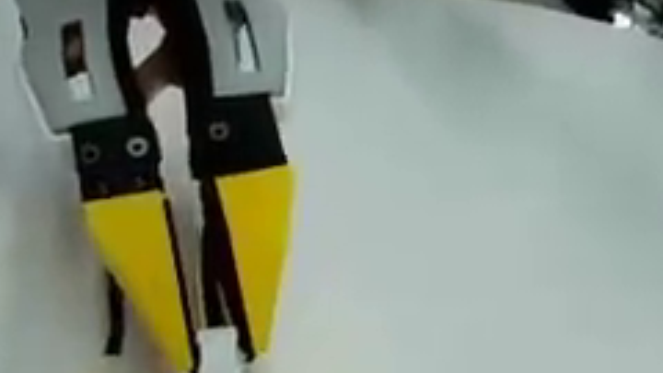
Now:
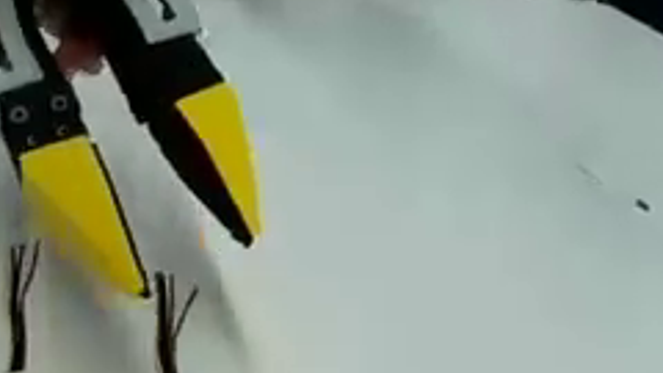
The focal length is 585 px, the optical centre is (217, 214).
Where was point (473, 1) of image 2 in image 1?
[558, 29]
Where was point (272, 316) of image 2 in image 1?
[337, 329]
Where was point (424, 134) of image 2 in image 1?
[501, 162]
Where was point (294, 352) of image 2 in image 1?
[355, 368]
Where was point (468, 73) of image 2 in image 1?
[549, 103]
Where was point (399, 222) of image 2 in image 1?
[469, 250]
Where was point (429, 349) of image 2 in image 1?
out of view
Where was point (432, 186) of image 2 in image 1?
[504, 217]
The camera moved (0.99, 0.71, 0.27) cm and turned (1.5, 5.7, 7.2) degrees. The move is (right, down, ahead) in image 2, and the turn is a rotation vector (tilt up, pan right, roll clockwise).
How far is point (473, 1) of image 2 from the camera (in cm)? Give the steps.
In image 1: (558, 29)
Lens distortion: too large to triangulate
Depth ≈ 68.8 cm
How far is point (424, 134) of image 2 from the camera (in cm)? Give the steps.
In image 1: (501, 162)
Lens distortion: too large to triangulate
Depth ≈ 35.9 cm
